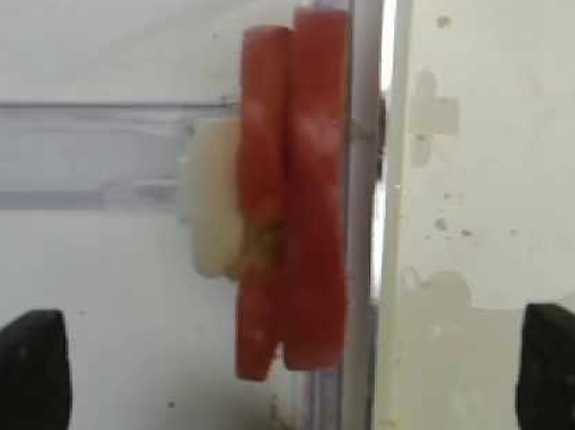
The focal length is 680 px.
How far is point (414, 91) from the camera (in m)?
0.209
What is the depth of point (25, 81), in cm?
21.2
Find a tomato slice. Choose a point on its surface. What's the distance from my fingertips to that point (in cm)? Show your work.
Where the fingertips would meet: at (295, 355), depth ≈ 12.1 cm
Tomato slice: at (313, 281), depth ≈ 15.8 cm
Forward = object depth - fingertip depth = 15.8 - 12.1 = 3.7 cm
Right of the fingertips ≈ 0.5 cm
Down from the fingertips ≈ -0.8 cm
Total distance = √(forward² + right² + down²) = √(3.7² + 0.5² + (-0.8)²) = 3.8 cm
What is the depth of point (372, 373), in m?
0.234
